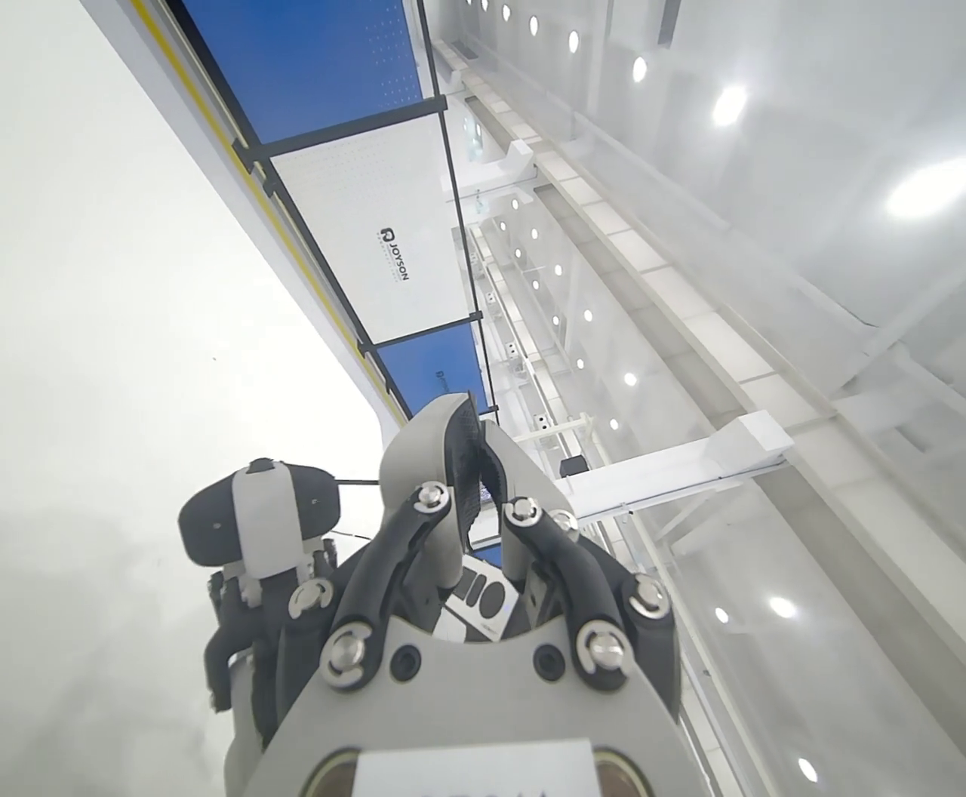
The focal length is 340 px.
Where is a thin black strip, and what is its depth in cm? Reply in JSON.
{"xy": [431, 106], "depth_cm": 168.3}
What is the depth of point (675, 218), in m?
4.550
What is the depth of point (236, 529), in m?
0.146
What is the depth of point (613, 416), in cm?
616.7
